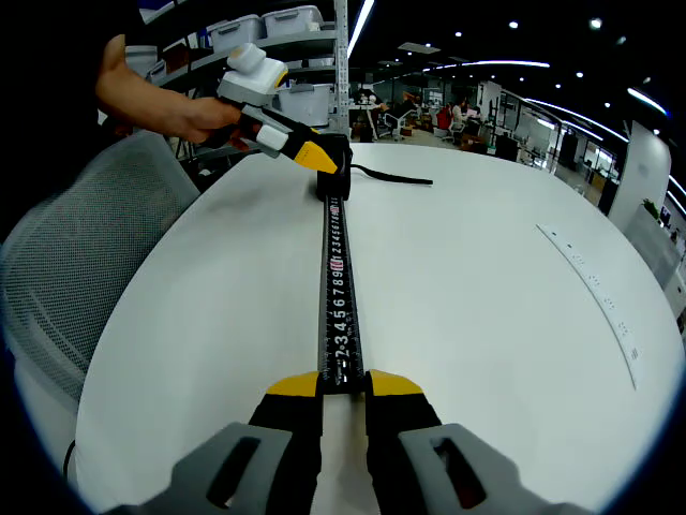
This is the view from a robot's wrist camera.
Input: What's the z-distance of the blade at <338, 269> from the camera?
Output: 0.6ft
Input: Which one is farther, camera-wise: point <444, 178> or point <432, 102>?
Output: point <432, 102>
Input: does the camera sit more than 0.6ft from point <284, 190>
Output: yes
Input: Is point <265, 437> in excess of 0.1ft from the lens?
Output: yes
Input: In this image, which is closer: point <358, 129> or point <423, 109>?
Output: point <358, 129>
